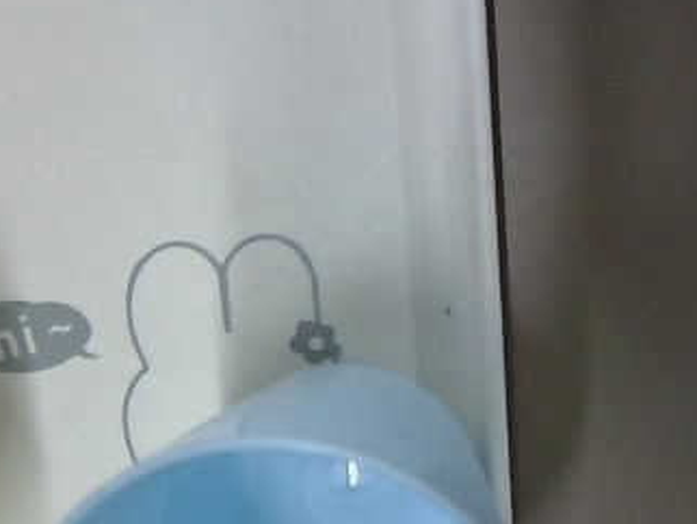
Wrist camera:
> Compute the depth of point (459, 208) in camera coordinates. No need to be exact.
21 centimeters
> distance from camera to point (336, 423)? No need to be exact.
16 centimeters
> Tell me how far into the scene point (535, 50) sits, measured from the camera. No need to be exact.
20 centimeters
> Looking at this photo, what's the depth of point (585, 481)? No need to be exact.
22 centimeters
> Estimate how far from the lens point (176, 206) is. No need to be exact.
22 centimeters
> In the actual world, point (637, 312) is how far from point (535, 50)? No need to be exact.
6 centimeters
